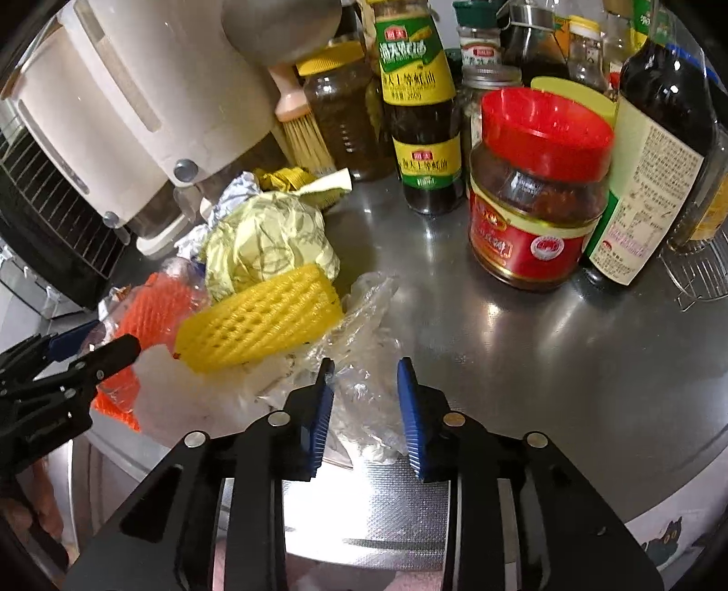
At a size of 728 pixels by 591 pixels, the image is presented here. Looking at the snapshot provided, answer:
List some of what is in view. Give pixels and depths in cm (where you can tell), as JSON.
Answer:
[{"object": "red-lidded jar", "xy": [537, 196], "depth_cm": 9.3}, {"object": "crumpled clear plastic bag", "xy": [359, 396]}, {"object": "steel counter", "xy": [524, 353], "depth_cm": 14.0}, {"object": "yellow foam net", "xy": [260, 318]}]

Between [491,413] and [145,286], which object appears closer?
[491,413]

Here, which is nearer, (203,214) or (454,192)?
(454,192)

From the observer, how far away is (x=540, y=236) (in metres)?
0.104

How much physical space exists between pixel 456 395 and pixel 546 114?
0.144 m

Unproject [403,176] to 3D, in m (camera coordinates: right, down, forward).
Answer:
(0.032, -0.093, 0.189)

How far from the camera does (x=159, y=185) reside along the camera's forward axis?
26.6 cm

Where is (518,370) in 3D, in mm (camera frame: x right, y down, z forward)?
(89, 38, 137)

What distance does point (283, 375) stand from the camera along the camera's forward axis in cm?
14.1

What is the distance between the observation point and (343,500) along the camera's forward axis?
12.5 cm

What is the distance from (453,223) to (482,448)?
0.575 feet

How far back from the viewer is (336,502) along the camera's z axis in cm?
12.5

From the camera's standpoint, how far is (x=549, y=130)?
0.231ft

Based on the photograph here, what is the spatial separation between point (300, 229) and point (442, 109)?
0.363ft

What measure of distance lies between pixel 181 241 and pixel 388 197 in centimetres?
22.7

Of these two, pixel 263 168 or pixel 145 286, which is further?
pixel 263 168

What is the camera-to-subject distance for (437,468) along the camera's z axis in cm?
6.4

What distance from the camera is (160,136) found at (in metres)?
0.170
